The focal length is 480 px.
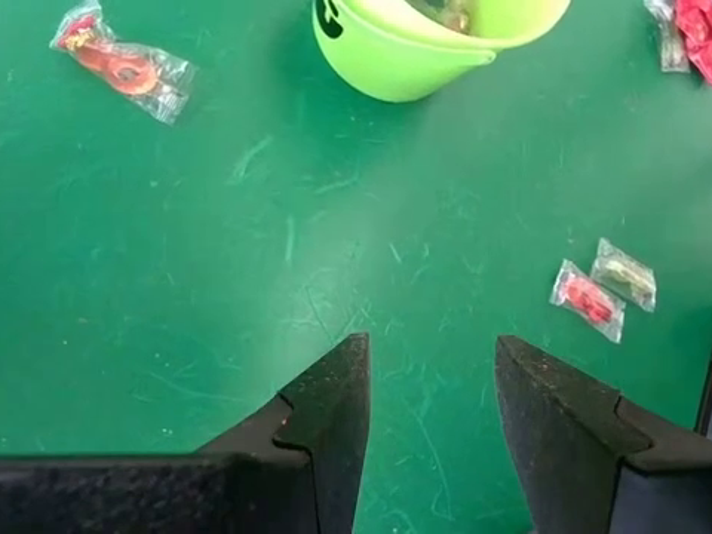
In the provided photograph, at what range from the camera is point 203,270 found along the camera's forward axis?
0.30 meters

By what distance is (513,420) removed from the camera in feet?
0.30

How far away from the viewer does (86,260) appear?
28.2 cm

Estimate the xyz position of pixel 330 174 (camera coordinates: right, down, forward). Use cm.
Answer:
(-1.7, -6.3, 32.9)

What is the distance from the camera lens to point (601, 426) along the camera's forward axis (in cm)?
6.3

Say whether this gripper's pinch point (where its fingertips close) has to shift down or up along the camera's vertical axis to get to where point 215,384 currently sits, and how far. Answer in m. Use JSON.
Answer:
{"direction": "down", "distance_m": 0.051}

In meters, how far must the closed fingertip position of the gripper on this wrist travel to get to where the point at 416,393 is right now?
0.24

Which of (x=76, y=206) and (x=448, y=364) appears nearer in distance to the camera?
(x=76, y=206)

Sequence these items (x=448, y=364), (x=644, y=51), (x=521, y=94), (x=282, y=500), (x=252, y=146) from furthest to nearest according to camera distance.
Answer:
(x=644, y=51)
(x=521, y=94)
(x=448, y=364)
(x=252, y=146)
(x=282, y=500)

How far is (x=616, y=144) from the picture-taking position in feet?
1.34

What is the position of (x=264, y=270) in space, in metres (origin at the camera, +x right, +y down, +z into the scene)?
(-0.057, 0.002, 0.311)

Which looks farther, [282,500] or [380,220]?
[380,220]

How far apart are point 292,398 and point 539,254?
33.9 centimetres

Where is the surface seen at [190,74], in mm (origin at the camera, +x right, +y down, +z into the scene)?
(-100, -116, 299)

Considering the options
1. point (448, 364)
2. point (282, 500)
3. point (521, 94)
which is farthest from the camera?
point (521, 94)

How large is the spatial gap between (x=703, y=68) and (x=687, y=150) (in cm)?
8.4

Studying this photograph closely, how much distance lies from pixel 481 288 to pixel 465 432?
106mm

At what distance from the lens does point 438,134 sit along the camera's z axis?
1.171ft

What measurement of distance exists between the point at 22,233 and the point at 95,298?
0.166ft

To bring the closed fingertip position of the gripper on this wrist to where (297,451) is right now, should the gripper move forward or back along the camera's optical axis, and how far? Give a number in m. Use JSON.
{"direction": "back", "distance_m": 0.049}

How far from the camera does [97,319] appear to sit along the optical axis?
0.28 m

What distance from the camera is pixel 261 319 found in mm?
308

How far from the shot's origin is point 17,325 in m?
0.27

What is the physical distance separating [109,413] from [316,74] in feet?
0.81

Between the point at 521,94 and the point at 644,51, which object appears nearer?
the point at 521,94

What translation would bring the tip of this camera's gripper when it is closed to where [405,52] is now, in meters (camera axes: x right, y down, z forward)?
(0.009, -0.135, 0.147)

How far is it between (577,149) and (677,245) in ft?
0.45
